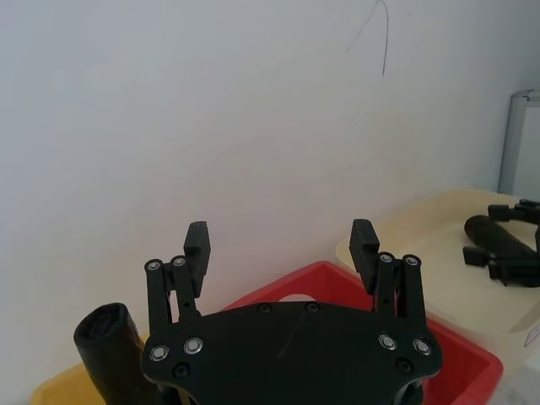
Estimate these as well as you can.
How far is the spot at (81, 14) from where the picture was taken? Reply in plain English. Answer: The depth of the spot at (81, 14) is 299 millimeters.
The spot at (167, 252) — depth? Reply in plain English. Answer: In this image, the depth of the spot at (167, 252) is roughly 410 millimeters.
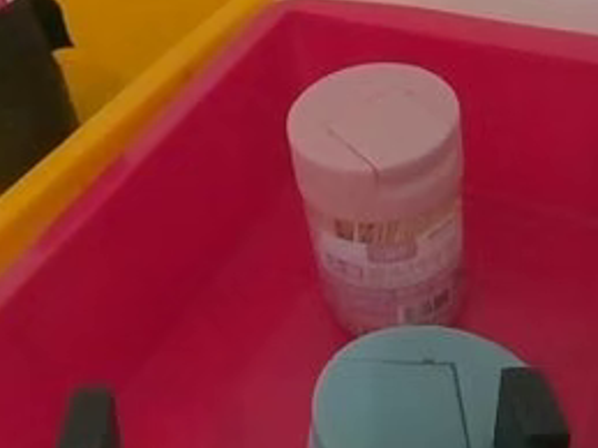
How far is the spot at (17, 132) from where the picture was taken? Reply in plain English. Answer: The depth of the spot at (17, 132) is 354 millimeters.
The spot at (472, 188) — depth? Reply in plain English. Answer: In this image, the depth of the spot at (472, 188) is roughly 339 millimeters.
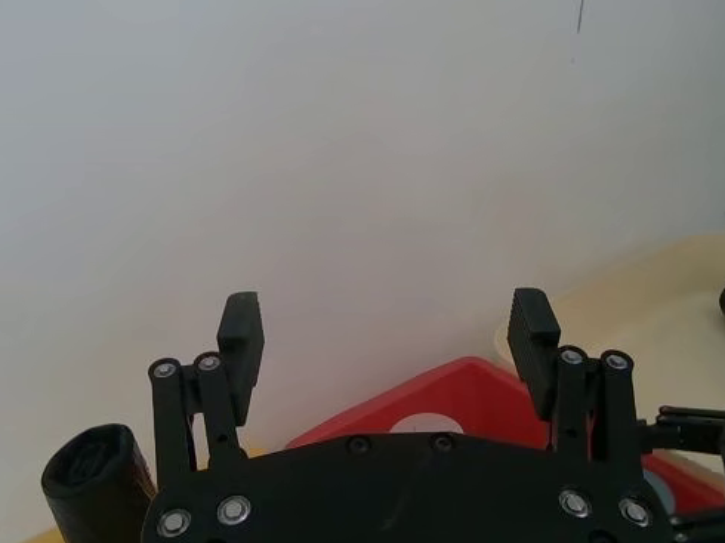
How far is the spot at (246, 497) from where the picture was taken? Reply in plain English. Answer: The depth of the spot at (246, 497) is 113 millimeters.
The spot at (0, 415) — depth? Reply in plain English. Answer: In this image, the depth of the spot at (0, 415) is roughly 355 millimeters.
